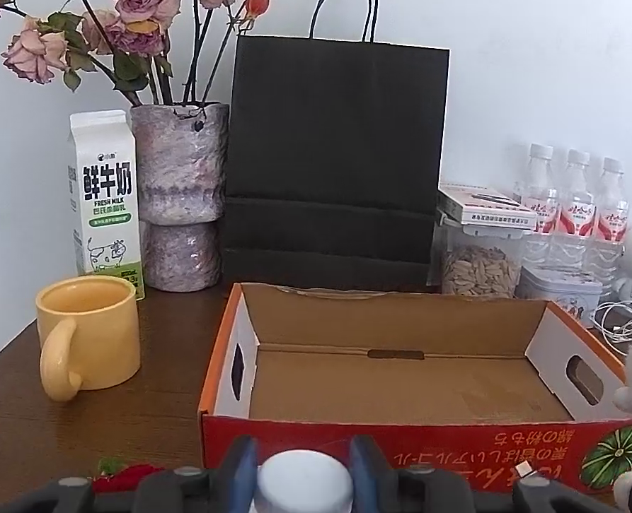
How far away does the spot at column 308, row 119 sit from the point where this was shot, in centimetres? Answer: 61.0
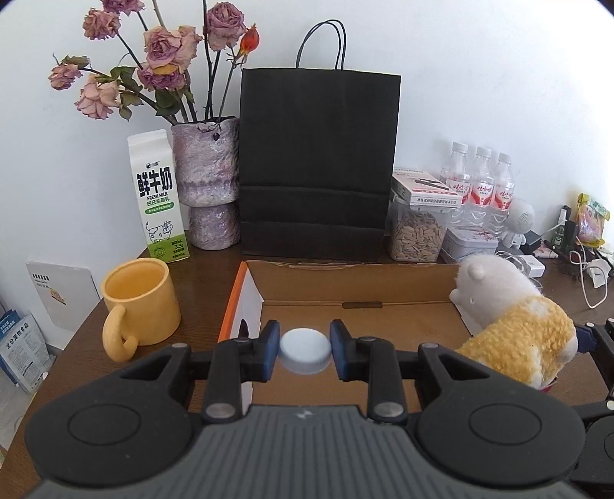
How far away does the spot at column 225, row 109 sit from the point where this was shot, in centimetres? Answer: 47.9
